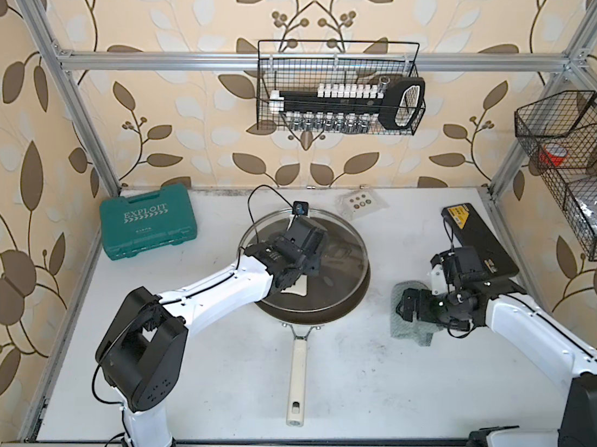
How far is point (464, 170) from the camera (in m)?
1.21
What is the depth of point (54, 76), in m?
0.94
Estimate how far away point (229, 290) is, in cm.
55.7
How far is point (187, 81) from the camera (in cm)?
98.7
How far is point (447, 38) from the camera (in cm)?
90.8
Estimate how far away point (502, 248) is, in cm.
106.8
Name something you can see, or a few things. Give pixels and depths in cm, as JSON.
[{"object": "black socket set holder", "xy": [397, 102], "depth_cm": 85.1}, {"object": "green plastic tool case", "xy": [137, 222], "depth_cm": 108.5}]
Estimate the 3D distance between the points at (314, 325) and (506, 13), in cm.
79.4
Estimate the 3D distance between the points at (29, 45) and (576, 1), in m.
1.18
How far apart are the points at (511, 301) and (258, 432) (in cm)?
53.4
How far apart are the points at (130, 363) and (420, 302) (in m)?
0.55
